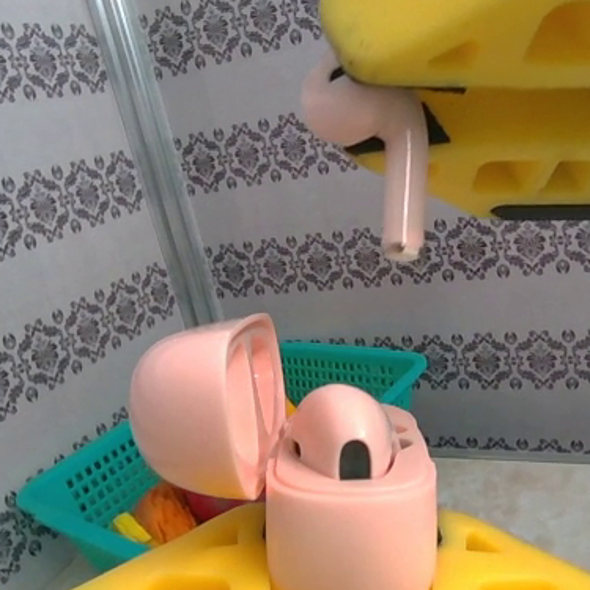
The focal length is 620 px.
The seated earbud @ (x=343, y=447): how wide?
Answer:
roughly 1.3 cm
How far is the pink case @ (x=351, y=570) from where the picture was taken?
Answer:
roughly 6.4 cm
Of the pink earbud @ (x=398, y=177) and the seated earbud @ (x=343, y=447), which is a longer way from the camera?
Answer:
the pink earbud
